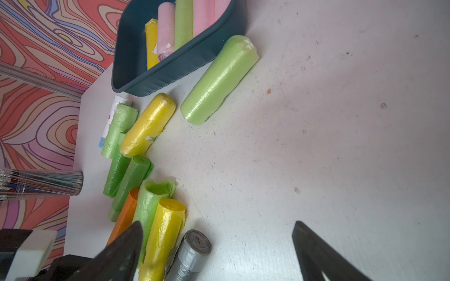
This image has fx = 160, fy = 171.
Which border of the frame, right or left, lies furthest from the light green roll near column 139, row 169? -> right
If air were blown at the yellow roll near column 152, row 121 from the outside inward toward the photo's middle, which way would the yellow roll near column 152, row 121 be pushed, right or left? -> right
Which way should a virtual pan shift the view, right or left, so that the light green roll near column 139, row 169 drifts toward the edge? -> right
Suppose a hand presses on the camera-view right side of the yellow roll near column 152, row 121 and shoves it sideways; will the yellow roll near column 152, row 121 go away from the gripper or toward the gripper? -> away from the gripper
